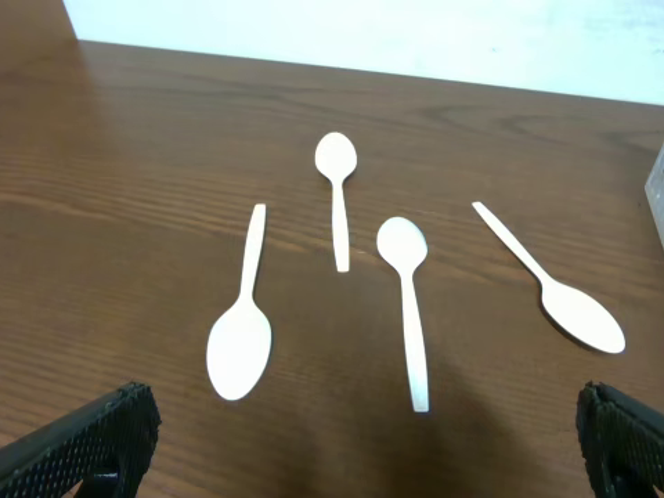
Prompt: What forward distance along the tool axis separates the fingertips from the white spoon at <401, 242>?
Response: Approx. 23.9 cm.

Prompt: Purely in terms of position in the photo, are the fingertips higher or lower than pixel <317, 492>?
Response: Higher.

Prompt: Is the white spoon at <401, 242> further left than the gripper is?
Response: No

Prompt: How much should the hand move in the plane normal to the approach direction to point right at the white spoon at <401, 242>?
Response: Right: 3.0 cm; down: 7.4 cm.

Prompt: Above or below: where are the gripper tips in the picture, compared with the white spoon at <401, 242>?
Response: Below.

